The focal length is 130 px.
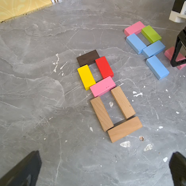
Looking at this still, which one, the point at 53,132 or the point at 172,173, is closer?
the point at 172,173

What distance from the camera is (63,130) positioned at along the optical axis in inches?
12.51

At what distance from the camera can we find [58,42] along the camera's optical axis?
1.372 ft

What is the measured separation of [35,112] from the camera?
34.2 cm

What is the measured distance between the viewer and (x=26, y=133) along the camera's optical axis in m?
0.33

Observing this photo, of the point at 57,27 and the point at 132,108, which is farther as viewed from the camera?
the point at 57,27

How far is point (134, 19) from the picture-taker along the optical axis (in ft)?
1.38

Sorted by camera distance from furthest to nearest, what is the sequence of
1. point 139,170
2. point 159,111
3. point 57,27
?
point 57,27 → point 159,111 → point 139,170

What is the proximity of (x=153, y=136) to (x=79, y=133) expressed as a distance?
0.533ft

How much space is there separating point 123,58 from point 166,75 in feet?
0.41

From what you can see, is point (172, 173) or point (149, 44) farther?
point (149, 44)

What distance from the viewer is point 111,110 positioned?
321 millimetres

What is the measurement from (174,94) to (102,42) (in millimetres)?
241

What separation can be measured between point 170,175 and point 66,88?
0.29 m

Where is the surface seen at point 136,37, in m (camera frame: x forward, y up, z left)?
(0.374, 0.153, -0.130)

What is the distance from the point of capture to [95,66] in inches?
14.58

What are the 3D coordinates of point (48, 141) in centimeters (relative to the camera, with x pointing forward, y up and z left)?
(31.4, -9.9, 9.8)

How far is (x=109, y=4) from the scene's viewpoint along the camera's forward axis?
1.513 feet

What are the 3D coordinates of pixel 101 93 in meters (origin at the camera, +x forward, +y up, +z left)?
(0.326, 0.001, -0.022)

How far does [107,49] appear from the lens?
0.39 meters

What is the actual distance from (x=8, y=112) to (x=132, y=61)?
343 millimetres

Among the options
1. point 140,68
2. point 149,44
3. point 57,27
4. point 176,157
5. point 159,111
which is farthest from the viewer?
point 57,27

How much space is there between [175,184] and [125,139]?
0.687 ft
